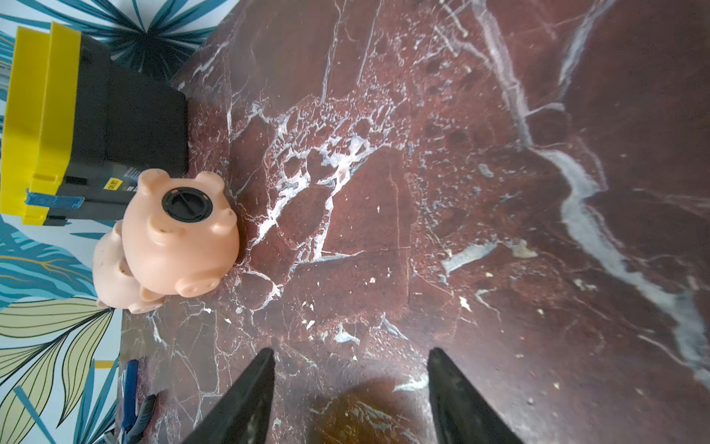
Along the gripper's forward direction, how far do the fingertips have left to the black plug? In millimeters, please.

169

Along the gripper's forward direction, how far do the fingertips have left to the yellow-and-black toolbox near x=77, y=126? In millimeters, please.

250

To get my fingers lined up with the black plug, which way and how far do I move sideways? In millimeters, please. Positive means right.

-167

